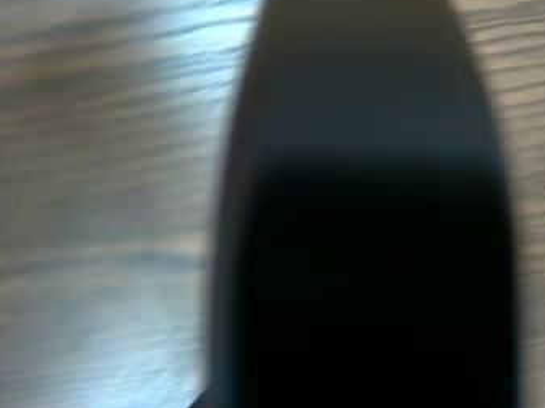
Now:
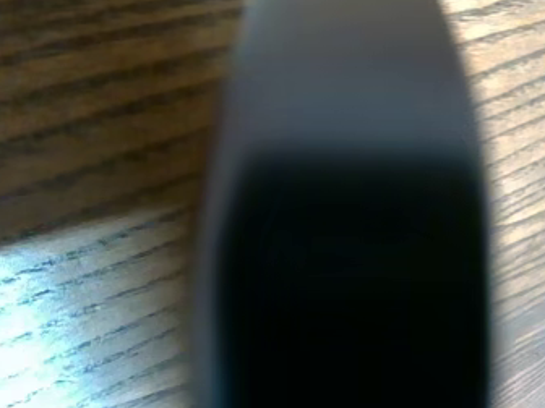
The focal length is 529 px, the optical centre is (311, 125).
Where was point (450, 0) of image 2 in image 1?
[484, 47]
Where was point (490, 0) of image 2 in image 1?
[511, 48]
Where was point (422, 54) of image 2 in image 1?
[469, 73]
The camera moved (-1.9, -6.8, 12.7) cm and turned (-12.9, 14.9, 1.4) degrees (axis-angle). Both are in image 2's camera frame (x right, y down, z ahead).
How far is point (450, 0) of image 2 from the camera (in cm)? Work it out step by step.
In image 1: (484, 47)
Lens distortion: small
With the camera's turn undone = (484, 47) rotated by (12.9, -14.9, -1.4) degrees = (343, -77)
Disparity in x = 343 - 450 = -107 px
Pixels from centre = 343 - 311 = 32 px
Depth = (focal length * move right - pixels from centre * move ahead) / disparity = (529 * (-1.9) - 32 * 12.7) / (-107) = (-1005.1 - 406.4) / (-107) = -1411.5 / (-107) = 13.2 cm
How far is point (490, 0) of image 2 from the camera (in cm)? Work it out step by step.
In image 1: (511, 48)
Lens distortion: small
With the camera's turn undone = (511, 48) rotated by (12.9, -14.9, -1.4) degrees = (368, -75)
Disparity in x = 368 - 490 = -122 px
Pixels from centre = 368 - 311 = 57 px
Depth = (focal length * move right - pixels from centre * move ahead) / disparity = (529 * (-1.9) - 57 * 12.7) / (-122) = (-1005.1 - 723.9) / (-122) = -1729 / (-122) = 14.2 cm
